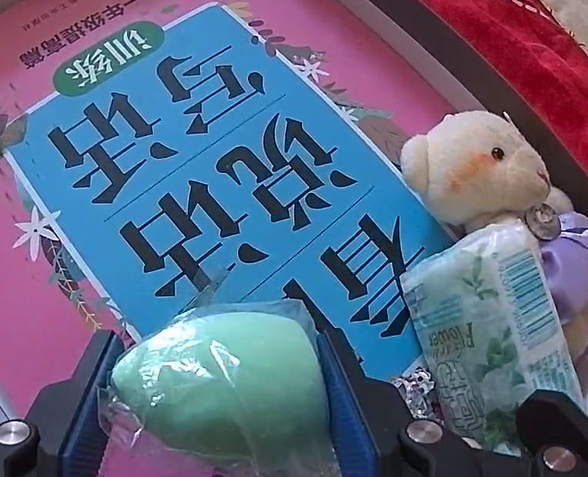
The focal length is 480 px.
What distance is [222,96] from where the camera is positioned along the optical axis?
0.583 feet

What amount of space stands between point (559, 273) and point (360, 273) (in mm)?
72

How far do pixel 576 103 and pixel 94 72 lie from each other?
0.774 feet

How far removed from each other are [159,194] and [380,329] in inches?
3.56

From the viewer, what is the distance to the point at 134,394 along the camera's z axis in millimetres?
90

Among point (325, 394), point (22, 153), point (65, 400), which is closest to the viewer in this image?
point (65, 400)

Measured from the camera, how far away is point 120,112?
0.167 meters

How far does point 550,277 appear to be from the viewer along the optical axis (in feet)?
0.479

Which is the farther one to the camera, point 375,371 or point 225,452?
point 375,371

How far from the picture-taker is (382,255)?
17.1 cm

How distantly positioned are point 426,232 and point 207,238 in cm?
8.2

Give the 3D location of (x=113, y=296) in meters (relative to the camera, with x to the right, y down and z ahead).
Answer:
(-0.059, 0.020, 0.147)

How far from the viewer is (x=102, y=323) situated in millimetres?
144

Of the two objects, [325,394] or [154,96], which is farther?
[154,96]

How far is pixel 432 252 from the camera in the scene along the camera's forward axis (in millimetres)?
176

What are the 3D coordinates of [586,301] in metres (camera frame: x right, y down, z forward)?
(0.106, 0.023, 0.147)

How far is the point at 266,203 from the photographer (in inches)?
6.59

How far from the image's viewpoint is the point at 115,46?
0.575 ft

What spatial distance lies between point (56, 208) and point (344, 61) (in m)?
0.133

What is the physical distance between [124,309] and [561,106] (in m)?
0.228

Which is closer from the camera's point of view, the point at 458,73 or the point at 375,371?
the point at 375,371

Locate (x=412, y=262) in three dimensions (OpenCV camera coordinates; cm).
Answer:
(4.4, 0.9, 17.3)

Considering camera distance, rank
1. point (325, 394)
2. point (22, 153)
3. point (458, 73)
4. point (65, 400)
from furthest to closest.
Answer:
point (458, 73), point (22, 153), point (325, 394), point (65, 400)
